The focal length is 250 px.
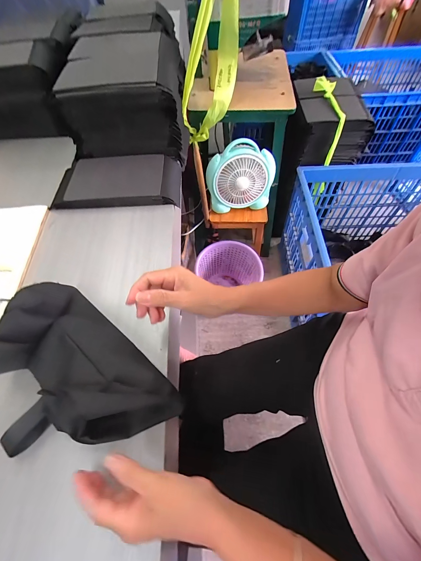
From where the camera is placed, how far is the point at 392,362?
0.869ft

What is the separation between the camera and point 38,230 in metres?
0.55

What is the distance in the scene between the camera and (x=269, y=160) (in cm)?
82.5

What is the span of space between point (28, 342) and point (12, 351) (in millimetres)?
21

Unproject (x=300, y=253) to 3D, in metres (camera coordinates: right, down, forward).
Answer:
(0.377, -0.115, 1.040)

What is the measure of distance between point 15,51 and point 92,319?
801 millimetres

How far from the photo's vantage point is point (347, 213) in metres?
1.17

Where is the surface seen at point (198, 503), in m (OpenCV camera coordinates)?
(-0.012, 0.223, 0.247)

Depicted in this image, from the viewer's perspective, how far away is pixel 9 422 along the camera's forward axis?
34.3 cm

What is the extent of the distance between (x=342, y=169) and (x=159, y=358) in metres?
1.01

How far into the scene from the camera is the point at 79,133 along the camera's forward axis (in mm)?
585

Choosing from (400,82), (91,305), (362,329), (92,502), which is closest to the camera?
(92,502)

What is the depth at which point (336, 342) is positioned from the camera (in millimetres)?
421

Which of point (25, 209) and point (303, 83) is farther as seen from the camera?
point (303, 83)

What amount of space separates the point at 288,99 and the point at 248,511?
3.204 ft

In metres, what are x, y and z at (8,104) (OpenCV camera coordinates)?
(-0.520, -0.454, 0.638)

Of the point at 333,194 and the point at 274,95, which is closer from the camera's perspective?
the point at 274,95

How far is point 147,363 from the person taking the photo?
352 millimetres

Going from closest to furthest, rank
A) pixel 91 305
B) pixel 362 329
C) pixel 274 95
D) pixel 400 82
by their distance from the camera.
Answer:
pixel 362 329
pixel 91 305
pixel 274 95
pixel 400 82

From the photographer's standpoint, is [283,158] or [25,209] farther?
[283,158]

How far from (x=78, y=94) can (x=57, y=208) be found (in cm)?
24.2

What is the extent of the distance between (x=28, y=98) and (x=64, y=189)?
0.23 m

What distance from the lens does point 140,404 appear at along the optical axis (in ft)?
0.98
